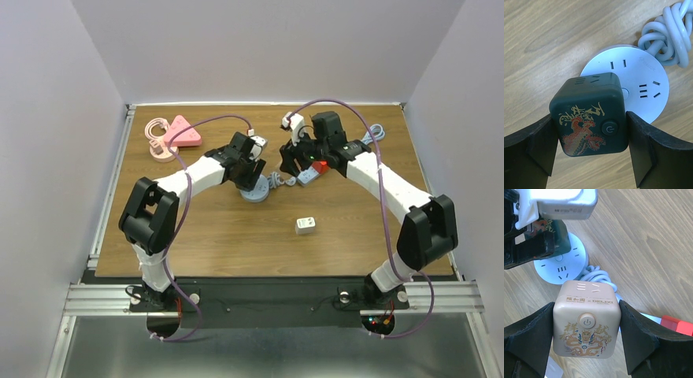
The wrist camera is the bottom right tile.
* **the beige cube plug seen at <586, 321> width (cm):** 5.4
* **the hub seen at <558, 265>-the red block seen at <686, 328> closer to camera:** red block
